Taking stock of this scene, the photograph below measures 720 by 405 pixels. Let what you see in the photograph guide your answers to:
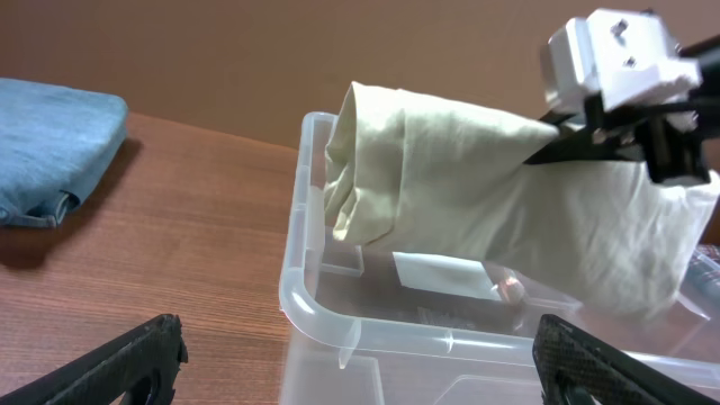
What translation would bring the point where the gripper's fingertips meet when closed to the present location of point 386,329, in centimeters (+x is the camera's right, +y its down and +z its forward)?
(1.1, 2.0, 6.1)

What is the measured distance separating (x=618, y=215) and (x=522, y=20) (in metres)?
0.37

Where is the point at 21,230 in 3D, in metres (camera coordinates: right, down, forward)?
(-0.291, 0.023, 0.309)

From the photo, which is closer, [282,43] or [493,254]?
[493,254]

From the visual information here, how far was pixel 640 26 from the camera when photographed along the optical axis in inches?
6.78

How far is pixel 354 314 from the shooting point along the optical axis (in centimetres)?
33.1

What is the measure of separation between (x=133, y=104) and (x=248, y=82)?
17.7 cm

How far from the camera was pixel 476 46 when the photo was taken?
54.0 centimetres

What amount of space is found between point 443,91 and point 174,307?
475 millimetres

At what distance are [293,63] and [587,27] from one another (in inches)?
16.95

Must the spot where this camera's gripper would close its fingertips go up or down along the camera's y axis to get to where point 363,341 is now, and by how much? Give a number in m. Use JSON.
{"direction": "down", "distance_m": 0.024}

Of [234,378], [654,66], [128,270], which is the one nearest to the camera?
[654,66]

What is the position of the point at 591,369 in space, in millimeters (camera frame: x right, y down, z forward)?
(46, 33, 73)

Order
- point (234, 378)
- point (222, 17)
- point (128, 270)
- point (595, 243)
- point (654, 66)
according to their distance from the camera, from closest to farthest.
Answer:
point (654, 66) → point (234, 378) → point (595, 243) → point (128, 270) → point (222, 17)

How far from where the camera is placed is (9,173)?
0.30 meters

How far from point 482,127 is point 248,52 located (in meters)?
0.40

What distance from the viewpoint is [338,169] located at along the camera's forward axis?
28.4 centimetres

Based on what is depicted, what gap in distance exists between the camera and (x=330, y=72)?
54.3cm

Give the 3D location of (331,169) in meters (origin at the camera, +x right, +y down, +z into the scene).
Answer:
(-0.025, -0.027, 0.288)

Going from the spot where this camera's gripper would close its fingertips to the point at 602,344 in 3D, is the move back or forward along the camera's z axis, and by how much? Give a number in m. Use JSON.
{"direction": "back", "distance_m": 0.021}

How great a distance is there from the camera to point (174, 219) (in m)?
0.38

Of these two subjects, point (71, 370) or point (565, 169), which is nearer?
point (71, 370)

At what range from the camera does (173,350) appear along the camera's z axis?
92 mm

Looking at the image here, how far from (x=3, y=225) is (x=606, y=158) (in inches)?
18.79

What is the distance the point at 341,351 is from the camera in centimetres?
16.4

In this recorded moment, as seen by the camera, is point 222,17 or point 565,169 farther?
point 222,17

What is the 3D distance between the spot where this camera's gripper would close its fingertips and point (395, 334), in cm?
6.7
